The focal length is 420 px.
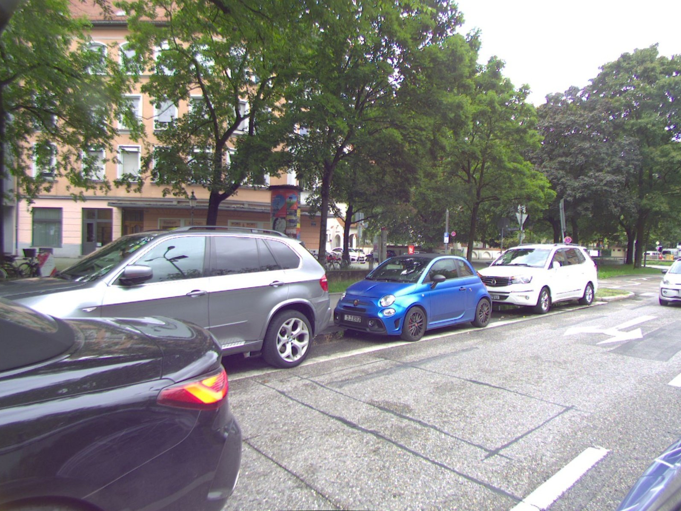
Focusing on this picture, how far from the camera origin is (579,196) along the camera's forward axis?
30273mm

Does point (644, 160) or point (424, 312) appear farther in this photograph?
point (644, 160)

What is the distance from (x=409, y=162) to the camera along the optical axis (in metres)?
12.5

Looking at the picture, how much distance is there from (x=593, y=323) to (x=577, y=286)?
3.23 meters

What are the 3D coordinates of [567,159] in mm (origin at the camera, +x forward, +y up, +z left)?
(30777, 6653, -16327)

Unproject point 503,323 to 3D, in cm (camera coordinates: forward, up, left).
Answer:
(921, -140, -349)

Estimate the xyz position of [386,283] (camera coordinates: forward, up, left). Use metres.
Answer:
(7.64, -0.48, -0.82)

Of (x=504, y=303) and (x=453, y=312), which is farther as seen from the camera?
(x=504, y=303)

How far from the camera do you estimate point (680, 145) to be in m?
29.9

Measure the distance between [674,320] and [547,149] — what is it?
24.4m

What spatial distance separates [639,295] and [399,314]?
13.6 m

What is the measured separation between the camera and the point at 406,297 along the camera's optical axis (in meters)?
7.23

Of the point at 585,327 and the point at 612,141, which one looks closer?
the point at 585,327

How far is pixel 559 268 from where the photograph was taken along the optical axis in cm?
1150

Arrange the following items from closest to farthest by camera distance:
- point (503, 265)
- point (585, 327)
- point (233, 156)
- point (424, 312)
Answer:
point (424, 312)
point (585, 327)
point (503, 265)
point (233, 156)

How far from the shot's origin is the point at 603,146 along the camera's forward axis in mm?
29357

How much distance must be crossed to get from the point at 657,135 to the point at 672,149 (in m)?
3.83

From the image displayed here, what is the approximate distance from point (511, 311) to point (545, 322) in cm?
205

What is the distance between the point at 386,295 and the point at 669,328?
20.0ft

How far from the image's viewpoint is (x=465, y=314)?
8390mm

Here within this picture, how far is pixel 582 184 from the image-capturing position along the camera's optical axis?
94.2ft

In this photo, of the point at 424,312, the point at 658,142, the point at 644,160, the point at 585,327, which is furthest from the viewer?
the point at 658,142

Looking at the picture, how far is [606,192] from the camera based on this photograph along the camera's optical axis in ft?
97.1
